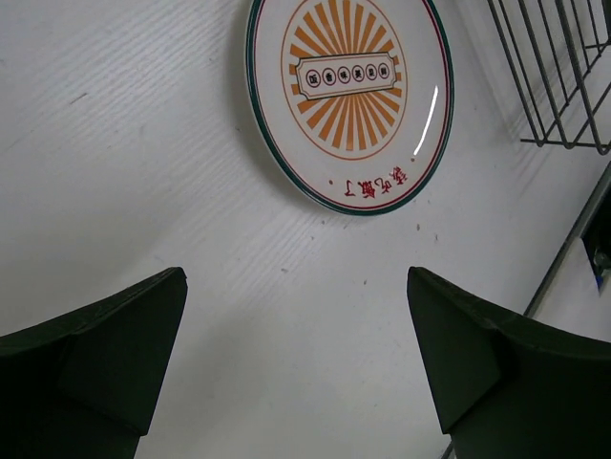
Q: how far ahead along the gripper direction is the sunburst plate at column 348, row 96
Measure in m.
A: 0.153
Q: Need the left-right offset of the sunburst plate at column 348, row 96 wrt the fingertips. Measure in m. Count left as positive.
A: -0.034
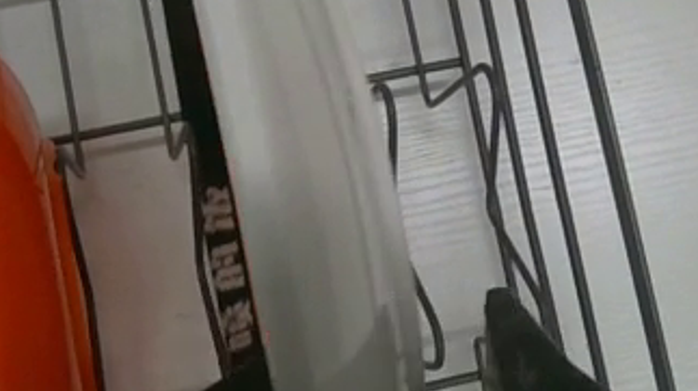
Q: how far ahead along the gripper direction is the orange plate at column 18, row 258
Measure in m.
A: 0.022
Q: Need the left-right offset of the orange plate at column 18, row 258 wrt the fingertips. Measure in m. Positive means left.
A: +0.083
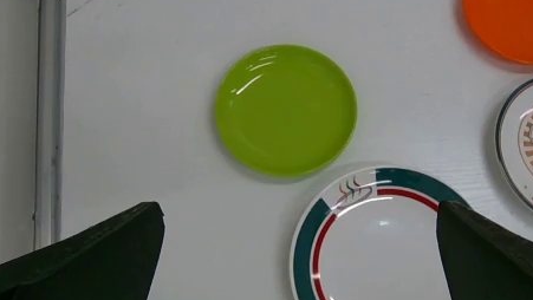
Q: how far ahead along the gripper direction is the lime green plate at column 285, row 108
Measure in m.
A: 0.281
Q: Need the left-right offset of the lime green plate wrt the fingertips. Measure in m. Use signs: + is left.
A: +0.024
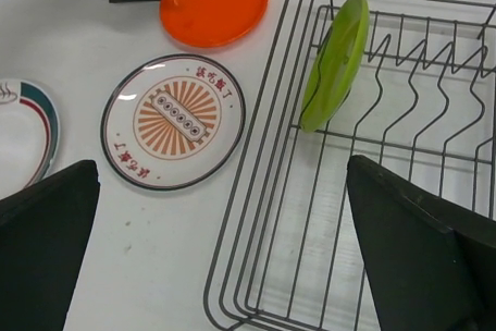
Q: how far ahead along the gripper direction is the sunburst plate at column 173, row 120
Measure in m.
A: 0.247
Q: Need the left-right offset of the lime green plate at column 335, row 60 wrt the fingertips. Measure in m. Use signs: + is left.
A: -0.104
